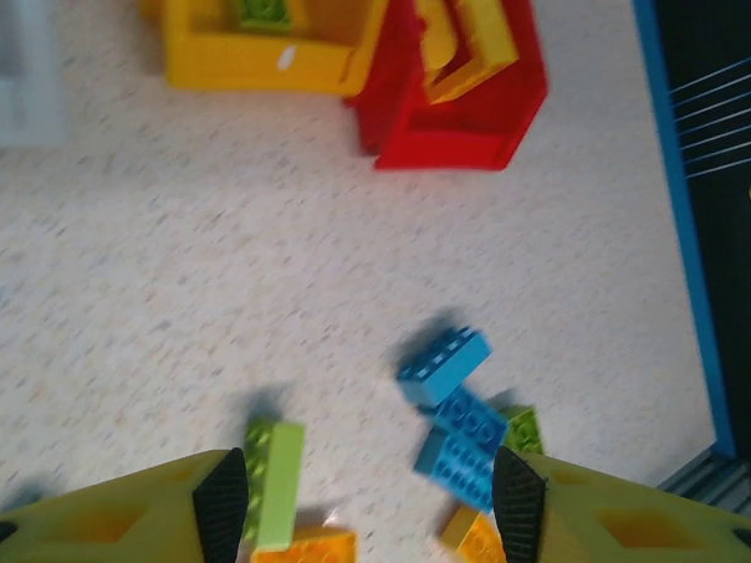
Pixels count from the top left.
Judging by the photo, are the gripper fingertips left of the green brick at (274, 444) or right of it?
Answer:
Right
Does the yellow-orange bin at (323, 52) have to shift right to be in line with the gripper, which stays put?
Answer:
Yes
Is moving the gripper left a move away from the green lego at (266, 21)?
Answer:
No
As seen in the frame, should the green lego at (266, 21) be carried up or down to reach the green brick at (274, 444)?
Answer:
Down
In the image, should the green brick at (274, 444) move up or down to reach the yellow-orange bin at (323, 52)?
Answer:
Up
